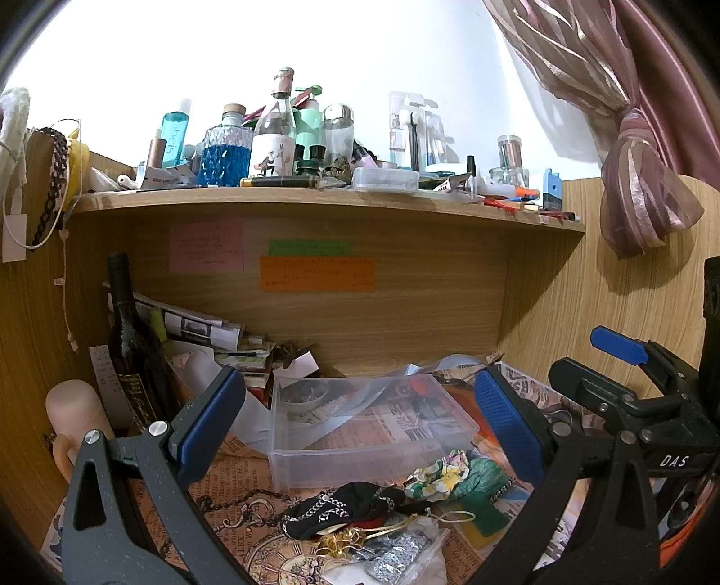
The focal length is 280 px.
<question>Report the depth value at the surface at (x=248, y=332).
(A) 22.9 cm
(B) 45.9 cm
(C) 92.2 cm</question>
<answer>(B) 45.9 cm</answer>
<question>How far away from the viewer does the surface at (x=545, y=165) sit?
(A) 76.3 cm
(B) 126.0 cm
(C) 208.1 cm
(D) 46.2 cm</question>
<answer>(D) 46.2 cm</answer>
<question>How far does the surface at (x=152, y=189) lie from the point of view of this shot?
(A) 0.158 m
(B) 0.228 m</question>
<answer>(B) 0.228 m</answer>
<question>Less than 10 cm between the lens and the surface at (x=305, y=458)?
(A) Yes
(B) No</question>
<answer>(B) No</answer>
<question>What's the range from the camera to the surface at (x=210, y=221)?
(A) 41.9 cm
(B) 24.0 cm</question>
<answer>(A) 41.9 cm</answer>
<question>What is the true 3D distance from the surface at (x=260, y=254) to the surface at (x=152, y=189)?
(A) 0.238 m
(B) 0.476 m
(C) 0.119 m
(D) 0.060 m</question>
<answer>(A) 0.238 m</answer>
